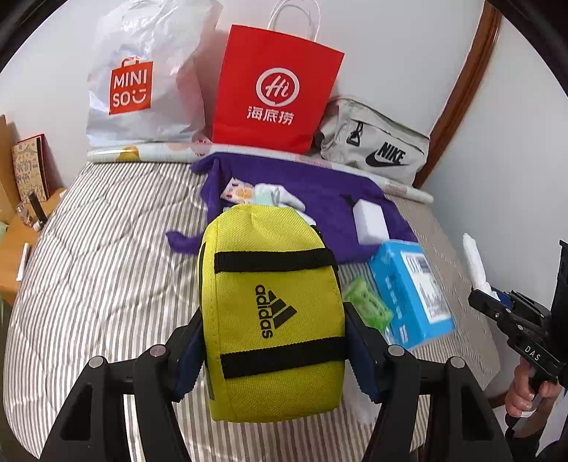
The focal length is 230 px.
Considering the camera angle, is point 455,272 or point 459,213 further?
point 459,213

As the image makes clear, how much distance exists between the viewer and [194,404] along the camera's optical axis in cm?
15.1

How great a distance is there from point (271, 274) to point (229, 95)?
409 mm

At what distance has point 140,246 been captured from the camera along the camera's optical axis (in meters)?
0.248

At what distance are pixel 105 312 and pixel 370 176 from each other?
0.553 meters

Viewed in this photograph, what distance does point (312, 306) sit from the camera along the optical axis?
0.321ft

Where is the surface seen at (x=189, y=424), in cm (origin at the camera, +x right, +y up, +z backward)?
(-8.5, -17.5, -13.6)

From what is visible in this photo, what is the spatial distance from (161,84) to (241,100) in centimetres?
16.4

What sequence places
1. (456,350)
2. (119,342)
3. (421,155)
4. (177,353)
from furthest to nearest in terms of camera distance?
(421,155), (456,350), (119,342), (177,353)

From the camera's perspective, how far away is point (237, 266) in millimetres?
99

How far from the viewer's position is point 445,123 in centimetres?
57.5

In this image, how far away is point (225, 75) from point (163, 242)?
0.322 m

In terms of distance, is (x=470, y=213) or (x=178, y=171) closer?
(x=178, y=171)

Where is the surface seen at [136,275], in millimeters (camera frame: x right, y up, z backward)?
(-173, -49, -222)

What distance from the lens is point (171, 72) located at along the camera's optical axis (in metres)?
0.268

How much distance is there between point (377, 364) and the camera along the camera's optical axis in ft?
0.217

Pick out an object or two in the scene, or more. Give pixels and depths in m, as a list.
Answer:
- striped bed (96,271): 0.202 m

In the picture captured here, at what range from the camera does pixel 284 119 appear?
0.436m
